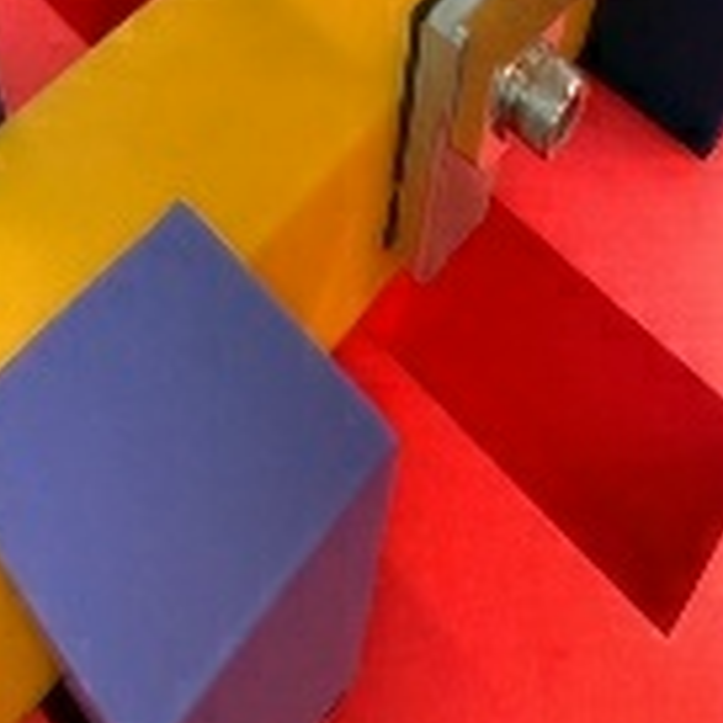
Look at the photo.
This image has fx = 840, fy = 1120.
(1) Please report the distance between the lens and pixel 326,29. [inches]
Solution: 5 in
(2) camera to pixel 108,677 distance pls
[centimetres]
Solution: 6 cm
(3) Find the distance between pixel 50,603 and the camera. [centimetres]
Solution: 7 cm
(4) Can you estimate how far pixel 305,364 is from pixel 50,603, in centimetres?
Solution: 3 cm
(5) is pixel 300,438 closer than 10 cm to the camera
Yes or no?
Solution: Yes
